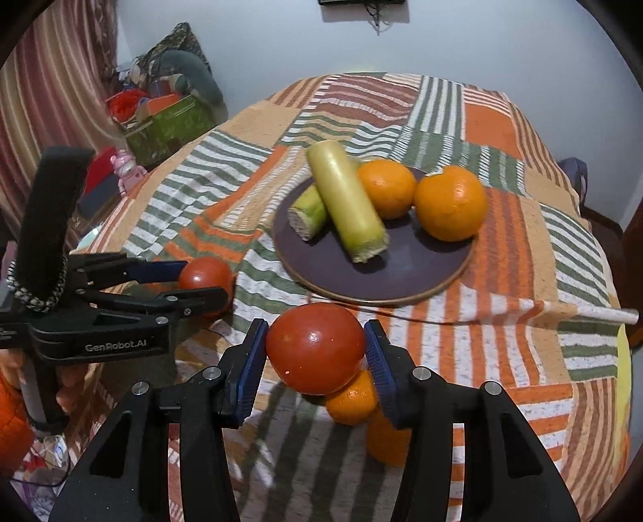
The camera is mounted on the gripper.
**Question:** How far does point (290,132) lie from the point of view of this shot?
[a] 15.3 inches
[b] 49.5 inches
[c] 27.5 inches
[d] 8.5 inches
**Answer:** [a] 15.3 inches

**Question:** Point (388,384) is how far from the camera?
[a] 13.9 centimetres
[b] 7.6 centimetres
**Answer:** [b] 7.6 centimetres

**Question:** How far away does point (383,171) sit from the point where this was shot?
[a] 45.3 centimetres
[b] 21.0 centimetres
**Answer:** [b] 21.0 centimetres

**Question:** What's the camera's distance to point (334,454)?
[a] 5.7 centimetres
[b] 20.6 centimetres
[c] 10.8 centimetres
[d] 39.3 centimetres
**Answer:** [c] 10.8 centimetres

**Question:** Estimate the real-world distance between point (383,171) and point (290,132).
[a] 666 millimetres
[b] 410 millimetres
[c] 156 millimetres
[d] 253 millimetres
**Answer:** [d] 253 millimetres

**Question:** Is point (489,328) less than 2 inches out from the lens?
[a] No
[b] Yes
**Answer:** [a] No

